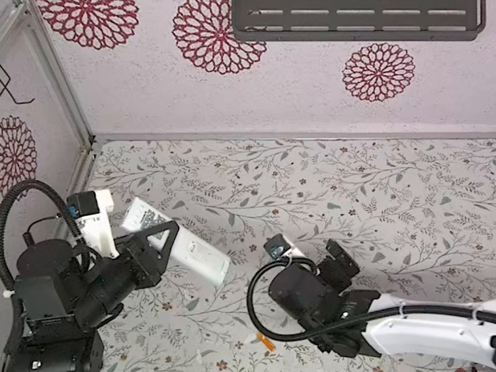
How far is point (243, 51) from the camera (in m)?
1.094
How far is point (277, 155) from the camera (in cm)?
119.9
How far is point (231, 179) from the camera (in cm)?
115.4
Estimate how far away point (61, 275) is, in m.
0.511
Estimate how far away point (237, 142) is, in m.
1.232
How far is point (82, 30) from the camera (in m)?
1.042
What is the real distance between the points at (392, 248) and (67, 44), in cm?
82.9
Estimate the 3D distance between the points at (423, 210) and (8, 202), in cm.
83.5
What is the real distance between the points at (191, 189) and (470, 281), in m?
0.639
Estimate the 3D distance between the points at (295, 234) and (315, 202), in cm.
10.1
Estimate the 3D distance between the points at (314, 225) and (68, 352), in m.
0.634
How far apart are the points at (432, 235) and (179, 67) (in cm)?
68.4
